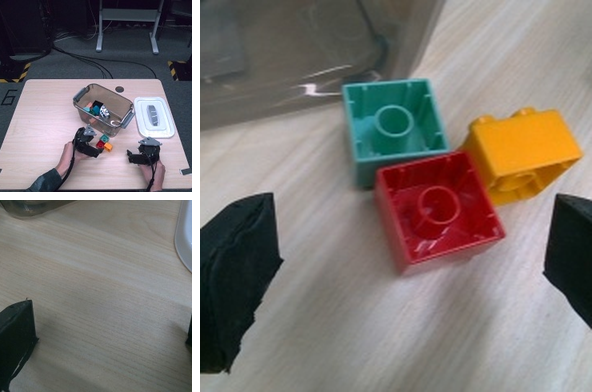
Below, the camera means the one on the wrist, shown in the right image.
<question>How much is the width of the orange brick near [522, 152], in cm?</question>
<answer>3.4 centimeters.</answer>
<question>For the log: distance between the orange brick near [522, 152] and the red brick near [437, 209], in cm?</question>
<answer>3.2 centimeters.</answer>
